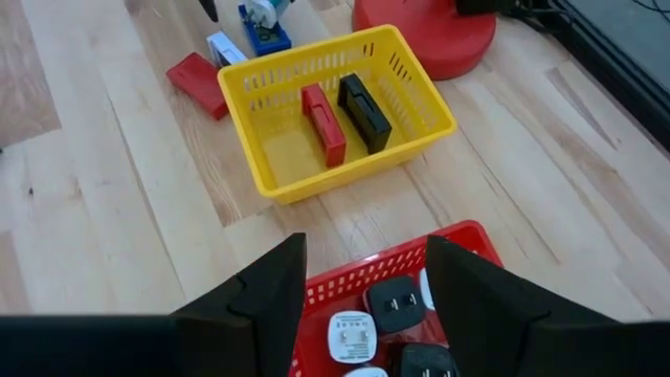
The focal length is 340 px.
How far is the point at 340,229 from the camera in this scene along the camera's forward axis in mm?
274

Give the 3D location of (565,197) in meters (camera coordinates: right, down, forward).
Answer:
(0.206, 0.006, 0.302)

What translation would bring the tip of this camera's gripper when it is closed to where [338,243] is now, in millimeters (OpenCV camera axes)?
(-8, 23, 161)

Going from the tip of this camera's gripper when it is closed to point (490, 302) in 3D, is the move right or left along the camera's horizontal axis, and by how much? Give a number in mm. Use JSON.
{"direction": "right", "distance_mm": 21}

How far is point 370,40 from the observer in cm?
28.6

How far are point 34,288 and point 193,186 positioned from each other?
0.419 ft

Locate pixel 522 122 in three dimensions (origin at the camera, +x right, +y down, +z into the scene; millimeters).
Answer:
(183, -68, 330)

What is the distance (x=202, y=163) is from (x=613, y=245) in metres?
0.36

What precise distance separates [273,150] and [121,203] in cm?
12.8

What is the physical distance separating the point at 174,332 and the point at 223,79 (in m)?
0.25

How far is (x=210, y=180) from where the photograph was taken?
0.924 feet

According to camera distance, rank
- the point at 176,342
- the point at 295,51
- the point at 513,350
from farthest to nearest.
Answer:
the point at 295,51, the point at 513,350, the point at 176,342

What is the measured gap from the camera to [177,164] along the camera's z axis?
0.28 metres

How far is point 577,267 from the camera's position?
278mm

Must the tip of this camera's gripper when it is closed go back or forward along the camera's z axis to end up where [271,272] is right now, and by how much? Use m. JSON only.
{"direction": "back", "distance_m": 0.032}

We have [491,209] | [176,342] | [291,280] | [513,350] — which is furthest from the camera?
[491,209]

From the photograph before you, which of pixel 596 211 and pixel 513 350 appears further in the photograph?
pixel 596 211

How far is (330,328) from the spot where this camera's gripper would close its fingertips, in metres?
0.12

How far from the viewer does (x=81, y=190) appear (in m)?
0.27

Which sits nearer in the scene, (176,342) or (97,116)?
(176,342)

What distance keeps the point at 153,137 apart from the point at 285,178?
0.398 feet

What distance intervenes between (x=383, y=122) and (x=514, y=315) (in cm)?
22.6

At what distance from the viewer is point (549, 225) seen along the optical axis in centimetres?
29.1

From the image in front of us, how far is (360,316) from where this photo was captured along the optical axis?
0.699 ft

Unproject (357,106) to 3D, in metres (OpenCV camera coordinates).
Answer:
(0.018, -0.071, 0.284)

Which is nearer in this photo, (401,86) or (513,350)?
(513,350)

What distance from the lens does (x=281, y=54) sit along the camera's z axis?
264 mm
